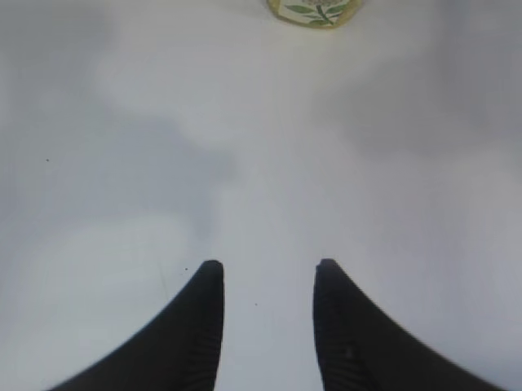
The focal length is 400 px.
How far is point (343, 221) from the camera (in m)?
0.274
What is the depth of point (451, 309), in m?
0.277
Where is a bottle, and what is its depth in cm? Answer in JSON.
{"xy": [316, 14], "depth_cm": 25.1}
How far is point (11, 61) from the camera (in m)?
0.265
